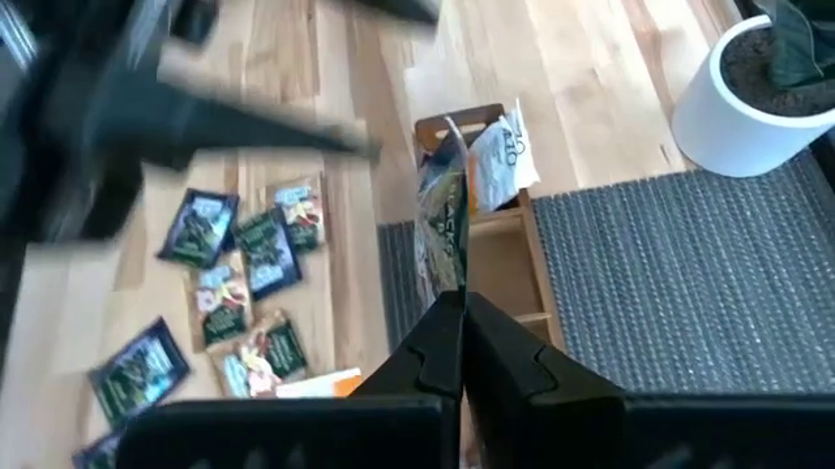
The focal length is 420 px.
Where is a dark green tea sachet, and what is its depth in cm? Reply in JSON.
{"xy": [198, 233], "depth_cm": 39.4}
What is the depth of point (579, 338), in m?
0.317
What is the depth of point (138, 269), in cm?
39.5
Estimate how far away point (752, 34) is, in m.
0.300
